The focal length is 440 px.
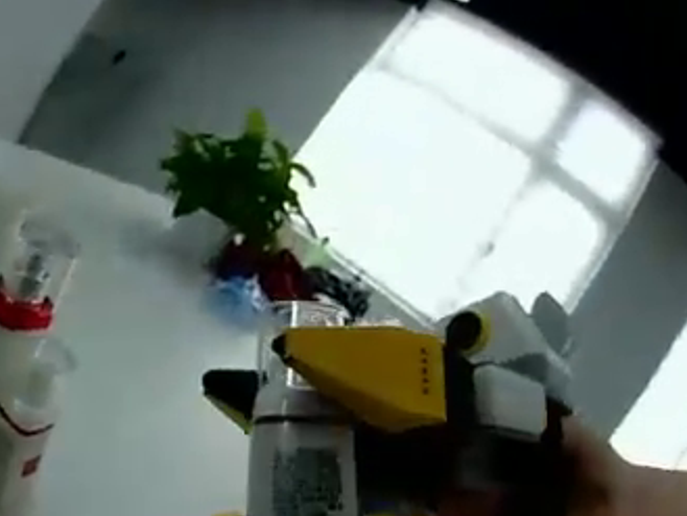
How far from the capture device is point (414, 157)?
7.853 feet

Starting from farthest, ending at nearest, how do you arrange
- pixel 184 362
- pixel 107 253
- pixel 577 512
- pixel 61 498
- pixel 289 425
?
1. pixel 107 253
2. pixel 184 362
3. pixel 61 498
4. pixel 577 512
5. pixel 289 425

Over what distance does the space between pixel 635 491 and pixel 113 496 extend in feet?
1.122

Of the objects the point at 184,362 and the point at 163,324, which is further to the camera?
the point at 163,324

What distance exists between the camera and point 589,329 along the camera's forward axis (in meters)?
2.091

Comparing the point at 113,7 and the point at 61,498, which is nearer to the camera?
the point at 61,498

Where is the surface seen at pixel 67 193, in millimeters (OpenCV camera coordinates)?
(-617, -172, 865)

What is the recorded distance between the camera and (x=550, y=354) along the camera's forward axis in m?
0.198

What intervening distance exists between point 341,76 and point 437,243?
1.134 meters

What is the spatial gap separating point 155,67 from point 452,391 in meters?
3.145

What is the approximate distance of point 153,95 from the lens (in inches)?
103.67

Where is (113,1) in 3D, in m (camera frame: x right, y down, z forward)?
(-1.704, -2.154, 2.760)

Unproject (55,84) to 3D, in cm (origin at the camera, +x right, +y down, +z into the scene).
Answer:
(-212.3, -144.8, 269.9)

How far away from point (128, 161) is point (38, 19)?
1.166m

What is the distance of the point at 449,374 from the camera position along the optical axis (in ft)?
0.419

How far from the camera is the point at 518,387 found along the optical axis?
0.140 m

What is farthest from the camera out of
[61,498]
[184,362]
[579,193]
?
[579,193]

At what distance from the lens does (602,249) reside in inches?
84.37

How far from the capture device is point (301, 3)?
2597 mm

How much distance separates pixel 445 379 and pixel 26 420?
194 mm

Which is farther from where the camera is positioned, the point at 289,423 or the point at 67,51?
the point at 67,51

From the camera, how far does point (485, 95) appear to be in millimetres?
2371

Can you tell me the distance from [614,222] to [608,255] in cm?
20.1
